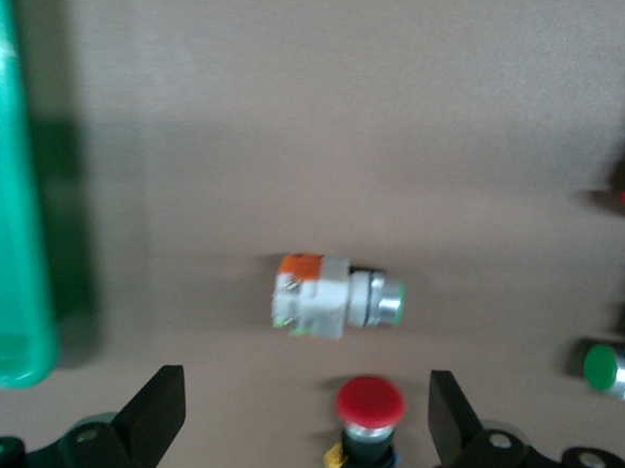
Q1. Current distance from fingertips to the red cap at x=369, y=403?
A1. ~76mm

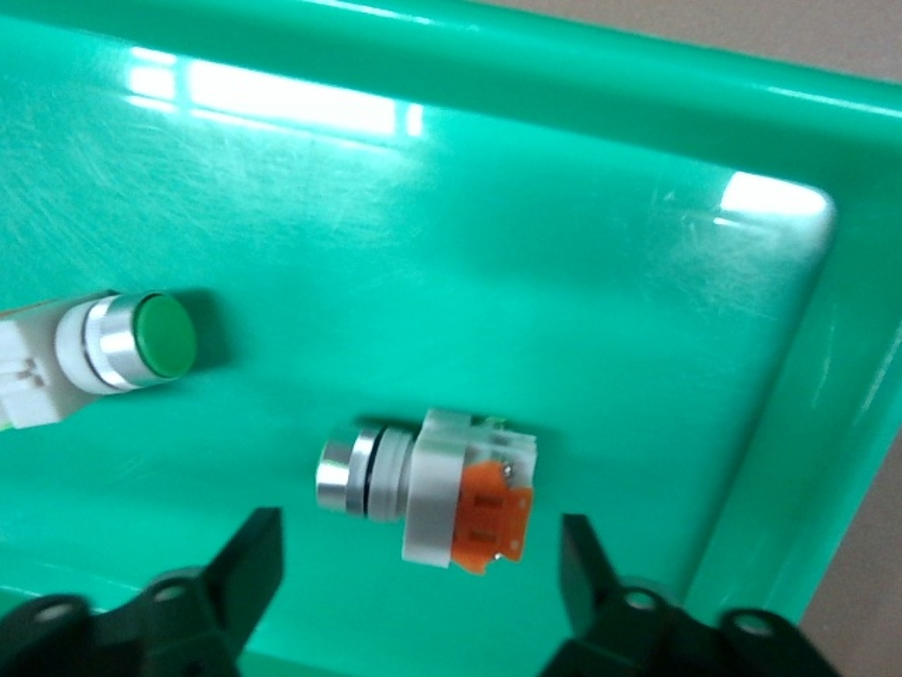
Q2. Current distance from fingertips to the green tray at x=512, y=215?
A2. ~103mm

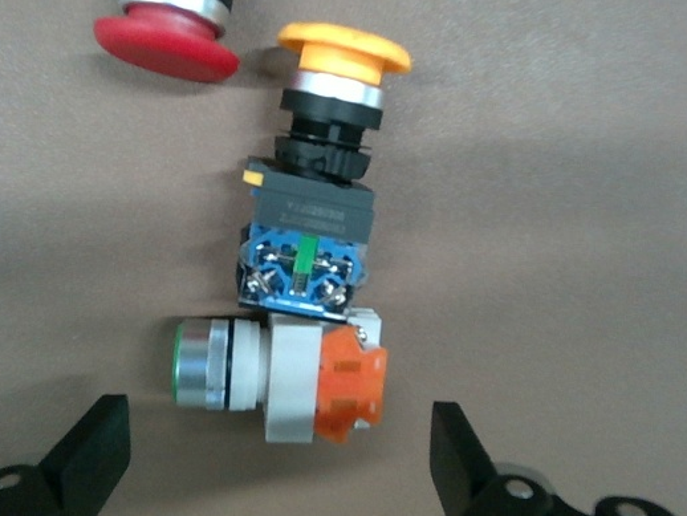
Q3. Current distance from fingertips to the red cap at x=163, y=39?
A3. ~120mm

